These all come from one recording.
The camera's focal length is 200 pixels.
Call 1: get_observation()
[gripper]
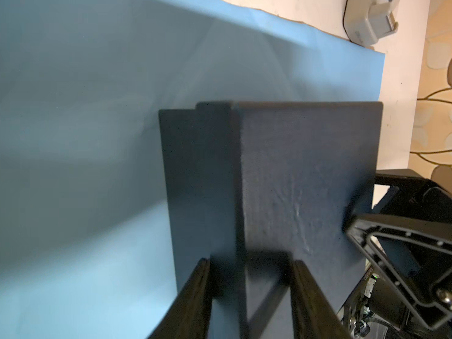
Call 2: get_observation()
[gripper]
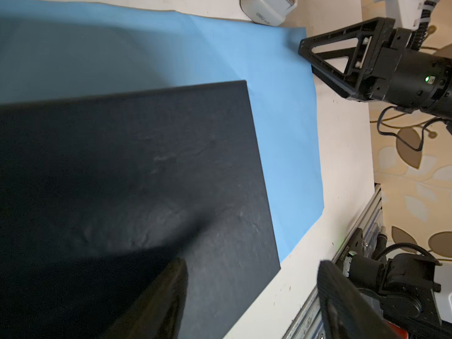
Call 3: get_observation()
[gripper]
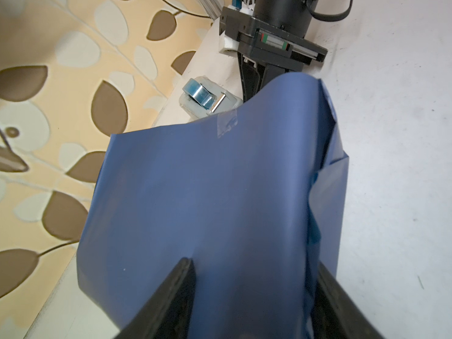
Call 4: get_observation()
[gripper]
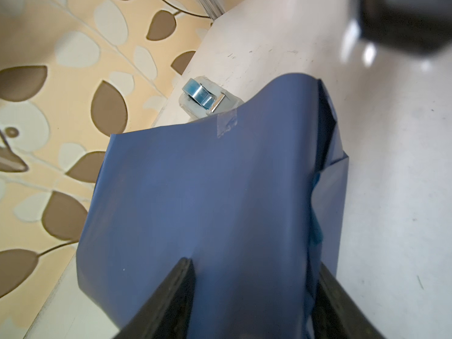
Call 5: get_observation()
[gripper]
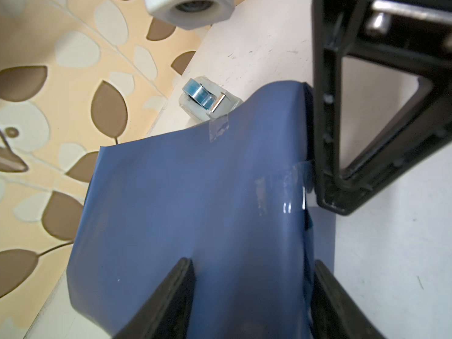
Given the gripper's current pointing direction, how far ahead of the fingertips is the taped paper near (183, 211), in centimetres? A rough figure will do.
Along the tool axis, the taped paper near (183, 211) sits beyond the tool tip by 4 cm.
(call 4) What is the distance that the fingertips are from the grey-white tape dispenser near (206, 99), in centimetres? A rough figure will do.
Straight-line range from the fingertips to the grey-white tape dispenser near (206, 99): 23 cm.
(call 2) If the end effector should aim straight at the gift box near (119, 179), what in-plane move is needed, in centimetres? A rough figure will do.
For a straight-on approach to the gift box near (119, 179), shift the end effector 5 cm to the left and 4 cm up.
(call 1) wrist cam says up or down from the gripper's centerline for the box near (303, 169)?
Aiming the end effector at the box near (303, 169) requires, in the camera image, a move up.
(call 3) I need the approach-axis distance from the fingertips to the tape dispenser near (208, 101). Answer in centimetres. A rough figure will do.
Along where the gripper points, the separation between its tips and the tape dispenser near (208, 101) is 21 cm.
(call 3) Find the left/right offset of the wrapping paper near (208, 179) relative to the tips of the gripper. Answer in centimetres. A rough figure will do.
The lateral shift required before the jaws line up with the wrapping paper near (208, 179) is 3 cm to the left.
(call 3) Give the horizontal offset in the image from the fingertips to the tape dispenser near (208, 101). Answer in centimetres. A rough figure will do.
Seen from the wrist camera, the tape dispenser near (208, 101) is offset from the fingertips by 6 cm to the left.
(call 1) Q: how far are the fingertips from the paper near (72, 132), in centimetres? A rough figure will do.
The paper near (72, 132) sits 10 cm from the gripper's fingertips.
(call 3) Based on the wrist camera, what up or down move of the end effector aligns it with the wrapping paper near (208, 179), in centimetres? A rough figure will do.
In gripper coordinates, the vertical delta from the gripper's pointing axis to the wrapping paper near (208, 179) is 2 cm up.
